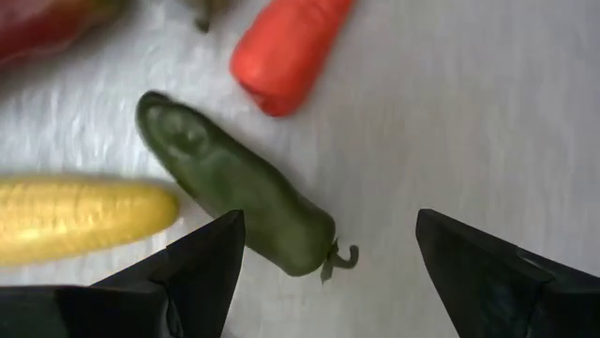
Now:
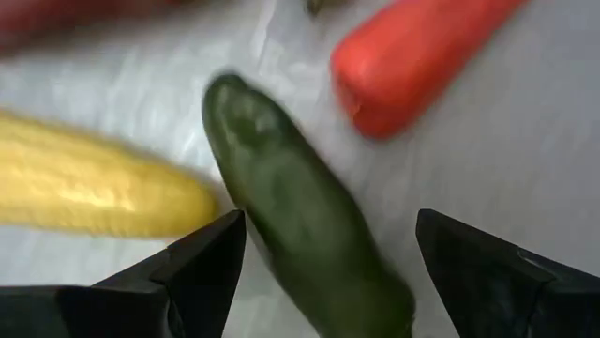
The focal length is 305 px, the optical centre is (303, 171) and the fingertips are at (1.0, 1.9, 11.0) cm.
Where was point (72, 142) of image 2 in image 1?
[35, 187]
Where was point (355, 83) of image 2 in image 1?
[253, 85]
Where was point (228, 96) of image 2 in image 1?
[156, 116]
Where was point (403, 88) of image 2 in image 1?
[287, 82]
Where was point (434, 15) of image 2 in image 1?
[295, 22]
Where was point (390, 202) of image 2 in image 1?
[307, 162]
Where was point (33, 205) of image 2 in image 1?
[30, 245]
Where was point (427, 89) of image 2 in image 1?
[305, 77]
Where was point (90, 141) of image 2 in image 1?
[50, 181]
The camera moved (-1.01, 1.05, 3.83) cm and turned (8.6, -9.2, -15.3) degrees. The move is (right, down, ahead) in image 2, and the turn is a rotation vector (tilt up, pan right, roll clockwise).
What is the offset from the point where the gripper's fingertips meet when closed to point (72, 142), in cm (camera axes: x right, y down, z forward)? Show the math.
Match in image 1: (35, 187)
Lens distortion: small
Corrected for the turn = (35, 187) rotated by (-8.6, 9.2, 15.3) degrees = (110, 171)
Disparity in x = 110 - 72 = 38 px
Pixels from centre = 110 - 303 = -193 px
Depth = (focal length * move right - pixels from centre * move ahead) / disparity = (305 * (-1.01) - (-193) * 3.83) / 38 = (-308.05 - (-739.19)) / 38 = 431.14 / 38 = 11.3 cm
Right of the camera = (x - centre x) * depth / focal length = (72 - 303) * 11.3 / 305 = -8.6 cm
Down from the camera = (y - centre y) * depth / focal length = (142 - 171) * 11.3 / 305 = -1.1 cm
Offset = (right, down, depth) - fingertips = (-8.6, -1.1, 11.3) - (1.0, 1.9, 11.0) = (-9.6, -3.0, 0.3) cm
Would closing now pinch that exact spot? no
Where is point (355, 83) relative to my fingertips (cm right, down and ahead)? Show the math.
Match in image 1: (253, 85)
Lens distortion: small
Corrected for the turn = (253, 85) rotated by (-8.6, 9.2, 15.3) degrees = (320, 130)
Disparity in y = 130 - 83 = 47 px
Pixels from centre = 130 - 171 = -41 px
Depth = (focal length * move down - pixels from centre * move ahead) / disparity = (305 * 1.05 - (-41) * 3.83) / 47 = (320.25 - (-157.03)) / 47 = 477.28 / 47 = 10.2 cm
Right of the camera = (x - centre x) * depth / focal length = (355 - 303) * 10.2 / 305 = 1.7 cm
Down from the camera = (y - centre y) * depth / focal length = (83 - 171) * 10.2 / 305 = -2.9 cm
Offset = (right, down, depth) - fingertips = (1.7, -2.9, 10.2) - (1.0, 1.9, 11.0) = (0.7, -4.8, -0.8) cm
Would closing now pinch that exact spot? no
